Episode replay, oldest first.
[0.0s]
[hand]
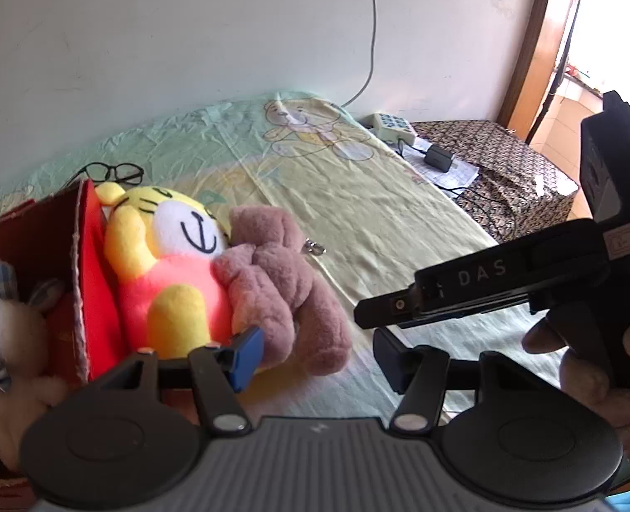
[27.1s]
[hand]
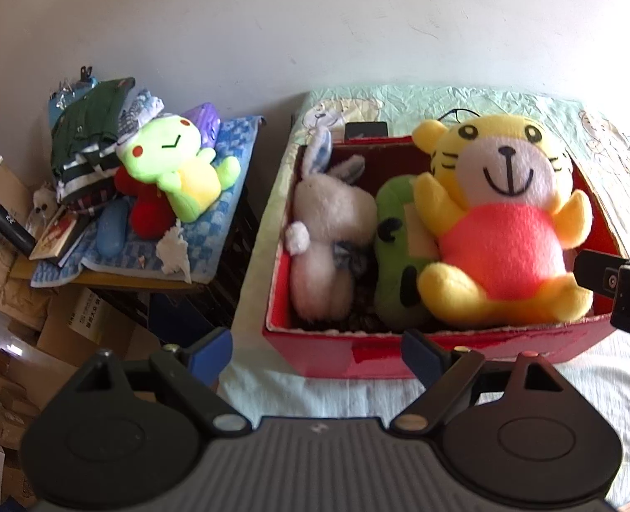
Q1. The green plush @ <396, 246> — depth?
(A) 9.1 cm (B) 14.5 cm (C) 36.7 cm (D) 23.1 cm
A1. D

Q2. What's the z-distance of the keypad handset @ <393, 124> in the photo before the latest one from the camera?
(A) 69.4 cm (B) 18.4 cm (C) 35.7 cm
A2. A

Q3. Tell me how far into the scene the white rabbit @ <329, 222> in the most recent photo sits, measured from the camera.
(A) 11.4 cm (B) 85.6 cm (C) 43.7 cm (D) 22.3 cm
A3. D

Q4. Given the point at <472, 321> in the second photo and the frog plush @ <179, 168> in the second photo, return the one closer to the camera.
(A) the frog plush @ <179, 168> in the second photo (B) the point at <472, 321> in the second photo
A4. B

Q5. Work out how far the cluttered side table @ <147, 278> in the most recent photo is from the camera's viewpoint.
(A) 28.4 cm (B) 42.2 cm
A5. B

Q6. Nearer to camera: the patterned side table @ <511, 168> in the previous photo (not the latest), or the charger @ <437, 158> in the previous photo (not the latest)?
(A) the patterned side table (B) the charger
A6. B

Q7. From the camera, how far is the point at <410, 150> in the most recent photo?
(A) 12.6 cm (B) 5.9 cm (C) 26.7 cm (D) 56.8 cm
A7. C

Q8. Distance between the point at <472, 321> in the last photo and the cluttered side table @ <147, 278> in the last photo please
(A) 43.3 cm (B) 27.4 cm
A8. A

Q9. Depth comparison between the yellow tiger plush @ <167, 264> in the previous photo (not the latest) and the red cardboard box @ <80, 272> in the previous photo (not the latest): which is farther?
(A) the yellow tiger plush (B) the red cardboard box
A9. A

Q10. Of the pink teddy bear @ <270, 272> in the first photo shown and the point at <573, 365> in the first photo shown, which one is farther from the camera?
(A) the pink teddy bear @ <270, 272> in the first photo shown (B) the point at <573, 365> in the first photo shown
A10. A

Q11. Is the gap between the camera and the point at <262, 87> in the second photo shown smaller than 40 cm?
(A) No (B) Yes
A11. A

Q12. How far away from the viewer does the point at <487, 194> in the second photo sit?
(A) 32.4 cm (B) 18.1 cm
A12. B

